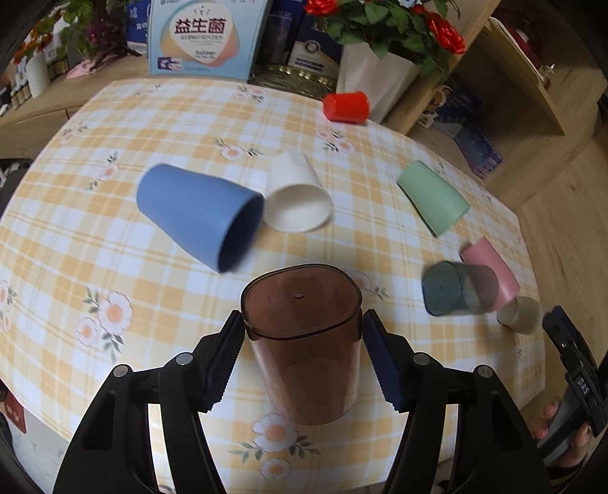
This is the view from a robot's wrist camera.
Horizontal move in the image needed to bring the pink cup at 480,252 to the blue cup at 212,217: left.
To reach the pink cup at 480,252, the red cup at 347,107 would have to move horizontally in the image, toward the right.
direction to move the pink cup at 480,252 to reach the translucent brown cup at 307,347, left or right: left
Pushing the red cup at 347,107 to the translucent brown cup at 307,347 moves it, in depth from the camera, closer
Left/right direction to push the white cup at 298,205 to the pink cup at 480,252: right.
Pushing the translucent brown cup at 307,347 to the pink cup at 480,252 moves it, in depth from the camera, farther
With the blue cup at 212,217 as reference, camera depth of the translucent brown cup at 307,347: closer.
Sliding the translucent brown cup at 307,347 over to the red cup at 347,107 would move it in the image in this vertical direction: up.
